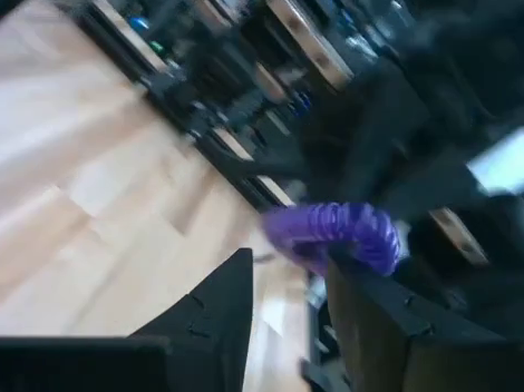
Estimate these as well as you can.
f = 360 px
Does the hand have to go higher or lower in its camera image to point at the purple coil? Up
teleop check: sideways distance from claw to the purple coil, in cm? 1.6 cm right
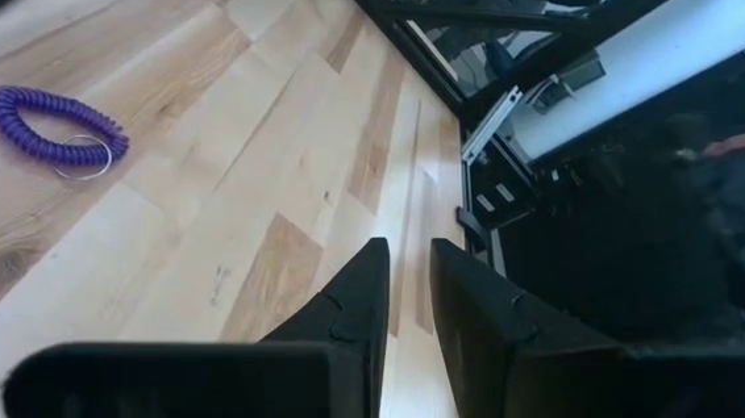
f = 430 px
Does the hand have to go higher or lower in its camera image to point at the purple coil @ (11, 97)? Up
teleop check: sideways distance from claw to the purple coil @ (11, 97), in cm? 18.2 cm left
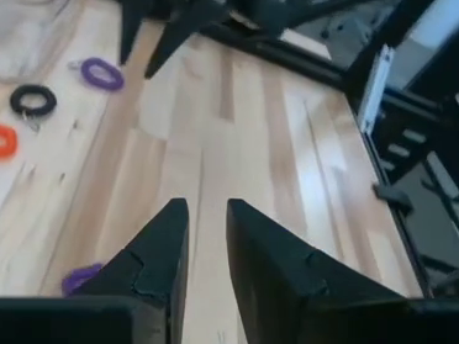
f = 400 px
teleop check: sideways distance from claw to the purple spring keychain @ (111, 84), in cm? 9.0 cm left
